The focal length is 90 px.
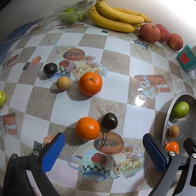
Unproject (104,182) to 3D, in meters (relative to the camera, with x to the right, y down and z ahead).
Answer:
(0.009, 0.152, 0.118)

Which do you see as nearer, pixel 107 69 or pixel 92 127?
pixel 92 127

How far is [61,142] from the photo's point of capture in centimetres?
9.4

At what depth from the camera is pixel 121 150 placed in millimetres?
140

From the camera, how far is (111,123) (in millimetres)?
139

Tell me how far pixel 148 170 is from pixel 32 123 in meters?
0.253

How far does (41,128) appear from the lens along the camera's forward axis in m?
0.144

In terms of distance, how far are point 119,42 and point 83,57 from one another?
0.372 feet

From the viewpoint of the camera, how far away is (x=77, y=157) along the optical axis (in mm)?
131

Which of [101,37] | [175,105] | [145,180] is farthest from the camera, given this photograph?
[101,37]

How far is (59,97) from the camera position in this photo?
0.165 meters

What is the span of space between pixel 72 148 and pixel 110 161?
0.229 feet

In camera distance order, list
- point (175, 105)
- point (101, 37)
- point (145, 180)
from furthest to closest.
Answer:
1. point (101, 37)
2. point (175, 105)
3. point (145, 180)

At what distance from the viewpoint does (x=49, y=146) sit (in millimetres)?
74

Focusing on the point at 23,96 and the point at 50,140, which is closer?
the point at 50,140

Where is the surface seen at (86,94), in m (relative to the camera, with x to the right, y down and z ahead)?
(-0.020, -0.006, 0.155)

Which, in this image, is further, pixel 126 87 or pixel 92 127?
pixel 126 87

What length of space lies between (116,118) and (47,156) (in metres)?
0.114

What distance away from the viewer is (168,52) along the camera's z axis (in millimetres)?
242

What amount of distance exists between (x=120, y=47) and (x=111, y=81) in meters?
0.109

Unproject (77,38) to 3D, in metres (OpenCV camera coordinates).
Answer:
(-0.059, -0.164, 0.216)

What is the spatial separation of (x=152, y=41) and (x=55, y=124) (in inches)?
14.08

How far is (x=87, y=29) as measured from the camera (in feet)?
0.768
